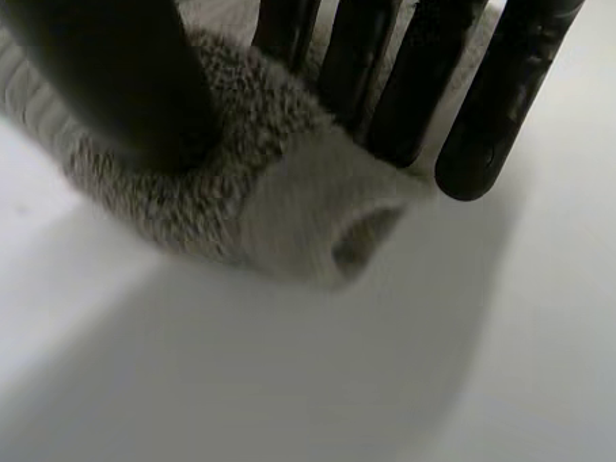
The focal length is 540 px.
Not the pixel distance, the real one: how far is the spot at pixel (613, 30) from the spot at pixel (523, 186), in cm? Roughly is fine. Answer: ~21 centimeters.
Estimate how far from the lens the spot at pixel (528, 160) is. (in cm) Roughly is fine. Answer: ~18 centimeters.
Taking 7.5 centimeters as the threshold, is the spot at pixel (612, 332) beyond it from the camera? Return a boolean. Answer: True
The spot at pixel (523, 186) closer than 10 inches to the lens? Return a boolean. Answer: True
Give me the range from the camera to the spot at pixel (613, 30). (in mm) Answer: ~313 millimeters.
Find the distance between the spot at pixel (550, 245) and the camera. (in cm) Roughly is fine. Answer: ~16 centimeters.
